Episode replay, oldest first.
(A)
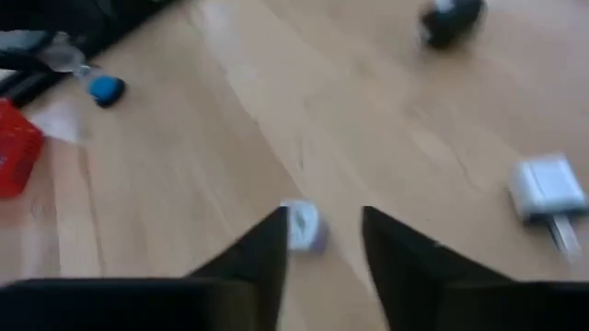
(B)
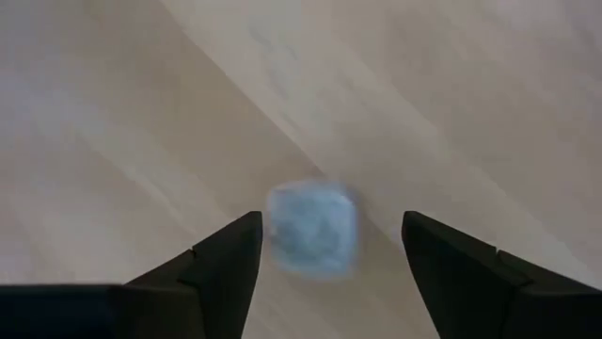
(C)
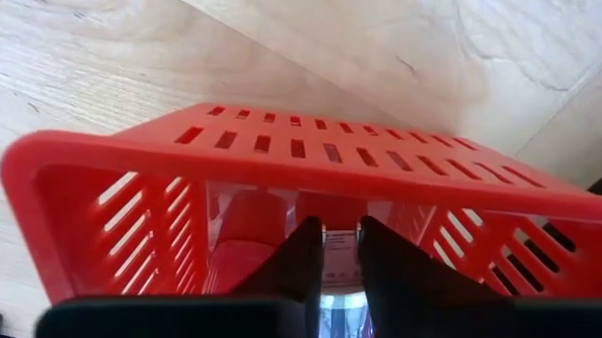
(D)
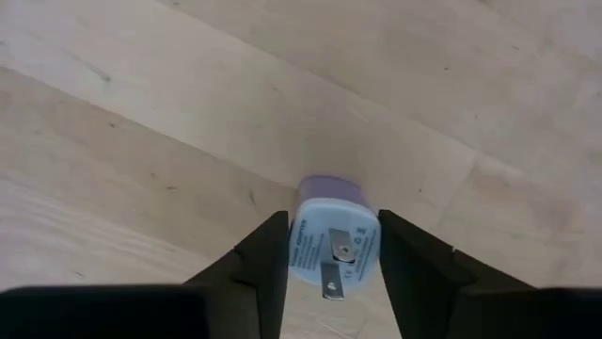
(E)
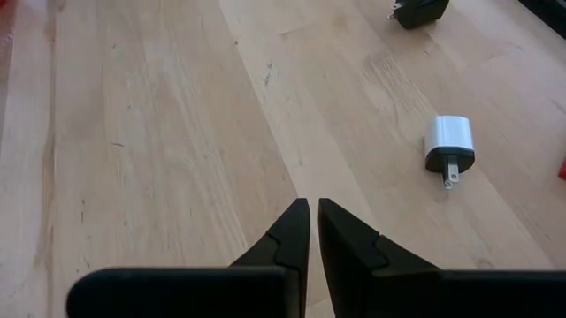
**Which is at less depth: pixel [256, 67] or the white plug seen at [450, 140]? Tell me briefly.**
Looks like the white plug seen at [450, 140].

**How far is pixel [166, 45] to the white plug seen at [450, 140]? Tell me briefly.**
Approximately 287 millimeters.

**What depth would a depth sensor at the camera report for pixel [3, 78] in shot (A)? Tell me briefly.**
Pixel [3, 78] in shot (A) sits about 463 millimeters away.

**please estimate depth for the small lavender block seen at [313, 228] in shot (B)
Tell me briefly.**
About 129 millimeters from the camera.

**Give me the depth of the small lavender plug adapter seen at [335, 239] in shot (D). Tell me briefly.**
Around 95 millimeters.

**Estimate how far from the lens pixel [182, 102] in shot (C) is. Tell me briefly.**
About 100 millimeters from the camera.

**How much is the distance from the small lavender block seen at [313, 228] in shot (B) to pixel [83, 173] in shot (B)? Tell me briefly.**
About 131 millimeters apart.

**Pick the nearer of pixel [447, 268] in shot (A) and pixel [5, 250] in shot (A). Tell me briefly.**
Pixel [447, 268] in shot (A) is closer to the camera.

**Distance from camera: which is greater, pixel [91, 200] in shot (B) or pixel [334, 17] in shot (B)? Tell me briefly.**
Farther: pixel [91, 200] in shot (B)

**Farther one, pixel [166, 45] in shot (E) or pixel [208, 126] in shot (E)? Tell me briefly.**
It's pixel [166, 45] in shot (E).

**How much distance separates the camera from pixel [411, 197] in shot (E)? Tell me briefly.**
The depth is 215 millimeters.

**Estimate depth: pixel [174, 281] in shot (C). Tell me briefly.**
I'd estimate 107 millimeters.

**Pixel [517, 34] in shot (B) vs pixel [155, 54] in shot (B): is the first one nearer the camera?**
yes

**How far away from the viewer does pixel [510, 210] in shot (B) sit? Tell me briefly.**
Maybe 122 millimeters.

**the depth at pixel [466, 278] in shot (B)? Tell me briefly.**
Roughly 71 millimeters.

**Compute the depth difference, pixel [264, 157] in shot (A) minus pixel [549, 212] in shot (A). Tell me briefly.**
Pixel [264, 157] in shot (A) is 108 millimeters farther back.

